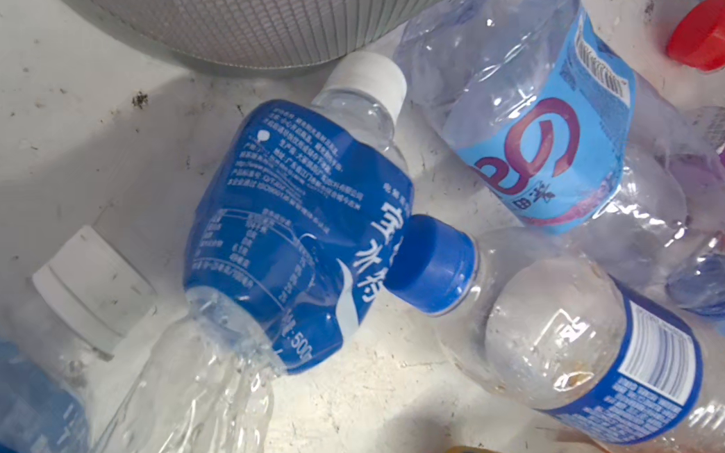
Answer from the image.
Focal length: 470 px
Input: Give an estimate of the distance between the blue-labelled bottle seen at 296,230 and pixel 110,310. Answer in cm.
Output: 5.4 cm
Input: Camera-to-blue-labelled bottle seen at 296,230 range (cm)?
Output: 12.5 cm
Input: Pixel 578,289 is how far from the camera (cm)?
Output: 18.8 cm
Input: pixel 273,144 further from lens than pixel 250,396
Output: no
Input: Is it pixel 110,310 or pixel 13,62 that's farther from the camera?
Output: pixel 13,62
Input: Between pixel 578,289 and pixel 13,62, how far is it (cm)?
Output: 20.8 cm
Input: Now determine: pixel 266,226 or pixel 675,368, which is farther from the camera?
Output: pixel 675,368
